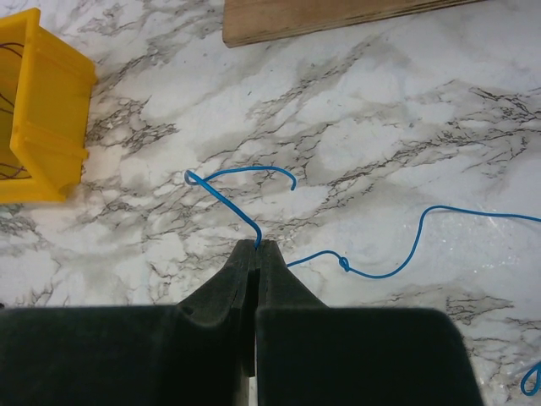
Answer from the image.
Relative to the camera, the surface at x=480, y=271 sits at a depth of 22.3 cm.
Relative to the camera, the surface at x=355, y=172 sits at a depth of 26.3 cm.
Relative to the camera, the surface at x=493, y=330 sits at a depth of 21.5 cm.
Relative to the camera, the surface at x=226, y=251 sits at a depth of 28.9 cm.
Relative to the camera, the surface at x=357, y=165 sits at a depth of 26.4 cm.
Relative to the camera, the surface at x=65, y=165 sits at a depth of 34.0 cm.
